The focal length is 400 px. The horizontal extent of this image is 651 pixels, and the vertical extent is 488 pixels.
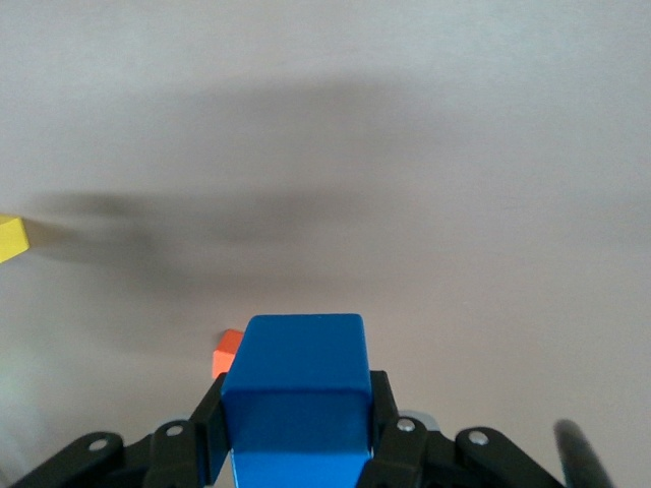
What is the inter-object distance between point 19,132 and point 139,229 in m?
0.183

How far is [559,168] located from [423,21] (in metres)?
0.202

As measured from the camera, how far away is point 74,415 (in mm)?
709

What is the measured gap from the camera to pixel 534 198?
0.421 metres

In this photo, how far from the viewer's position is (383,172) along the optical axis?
0.435 m

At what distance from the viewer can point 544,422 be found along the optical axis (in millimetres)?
545

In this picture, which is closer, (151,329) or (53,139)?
(53,139)

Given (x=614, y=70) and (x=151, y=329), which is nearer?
(x=614, y=70)

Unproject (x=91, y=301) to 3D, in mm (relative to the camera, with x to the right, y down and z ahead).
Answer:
(-356, 84, 586)

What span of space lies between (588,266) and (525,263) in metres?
0.068

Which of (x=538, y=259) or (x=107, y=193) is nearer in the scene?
(x=538, y=259)

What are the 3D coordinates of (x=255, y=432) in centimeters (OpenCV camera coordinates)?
(-2.4, 6.3, 13.2)

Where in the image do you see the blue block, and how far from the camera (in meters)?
[296, 381], 0.130 meters

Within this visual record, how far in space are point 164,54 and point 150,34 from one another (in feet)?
0.077

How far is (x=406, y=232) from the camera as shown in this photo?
460mm

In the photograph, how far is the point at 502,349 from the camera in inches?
19.91

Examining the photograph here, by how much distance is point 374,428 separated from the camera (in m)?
0.126

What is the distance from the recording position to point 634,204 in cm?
40.7
